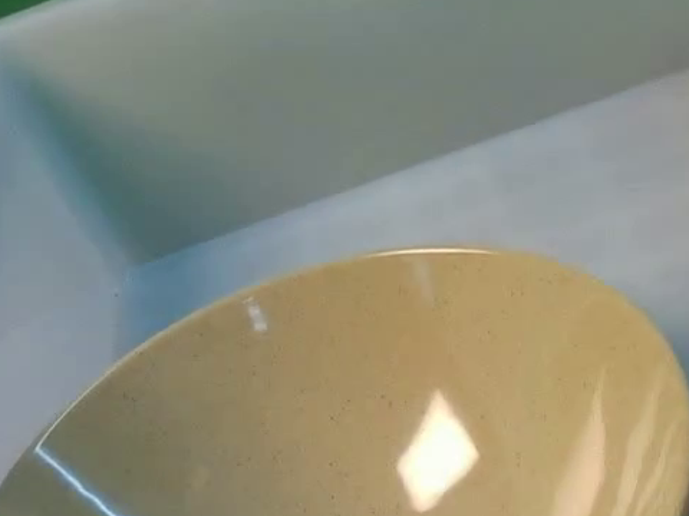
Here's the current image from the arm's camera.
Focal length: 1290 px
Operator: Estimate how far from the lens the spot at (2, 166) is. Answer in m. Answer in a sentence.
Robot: Looking through the camera, the spot at (2, 166) is about 0.596 metres away.
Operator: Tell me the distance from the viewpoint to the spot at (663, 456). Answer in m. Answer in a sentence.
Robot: Measured from the camera, the spot at (663, 456) is 0.367 metres away.
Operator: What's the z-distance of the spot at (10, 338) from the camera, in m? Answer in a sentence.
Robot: The spot at (10, 338) is at a depth of 0.522 metres.
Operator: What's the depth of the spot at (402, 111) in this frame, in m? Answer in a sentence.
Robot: The picture puts the spot at (402, 111) at a depth of 0.680 metres.
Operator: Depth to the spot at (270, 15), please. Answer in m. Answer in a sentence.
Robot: The spot at (270, 15) has a depth from the camera of 0.647 metres.
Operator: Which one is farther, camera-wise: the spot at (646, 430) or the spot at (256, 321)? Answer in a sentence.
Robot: Between the spot at (646, 430) and the spot at (256, 321), the object deeper in the scene is the spot at (256, 321).
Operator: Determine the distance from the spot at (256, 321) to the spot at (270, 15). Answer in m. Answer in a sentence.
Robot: The spot at (270, 15) lies at a distance from the spot at (256, 321) of about 0.216 metres.
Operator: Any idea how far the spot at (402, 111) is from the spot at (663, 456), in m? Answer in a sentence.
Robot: distance from the spot at (402, 111) to the spot at (663, 456) is roughly 0.346 metres
